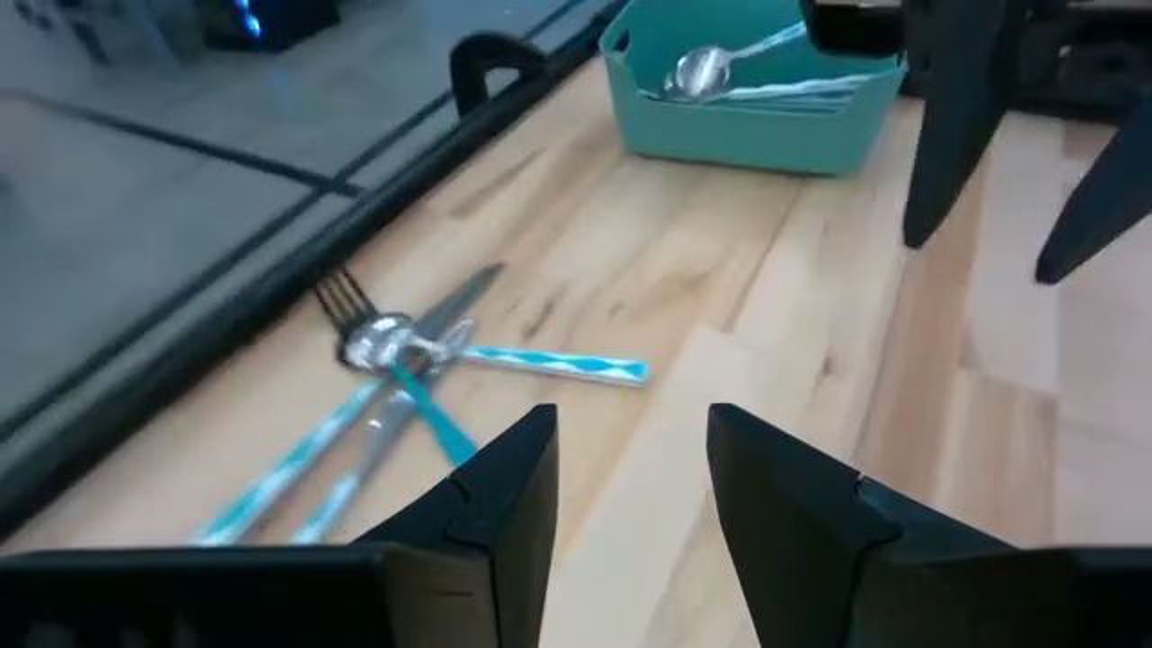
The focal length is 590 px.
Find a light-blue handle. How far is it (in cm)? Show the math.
Position in the image: (589, 368)
Edges: (467, 349), (647, 375)
Size in pixels = √((647 − 467)² + (375 − 349)²) = 182 px
True size ≈ 9.8 cm
Depth = focal length × true size / size in pixels = 590 × 9.8 / 182 = 31.8 cm
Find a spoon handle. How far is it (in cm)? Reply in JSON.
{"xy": [749, 51], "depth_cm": 43.4}
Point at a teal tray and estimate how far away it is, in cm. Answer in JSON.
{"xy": [746, 135], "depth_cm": 39.8}
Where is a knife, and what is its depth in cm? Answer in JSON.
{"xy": [242, 513], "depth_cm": 25.4}
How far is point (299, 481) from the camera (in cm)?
27.2
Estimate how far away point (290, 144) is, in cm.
217.2
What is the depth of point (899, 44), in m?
0.204
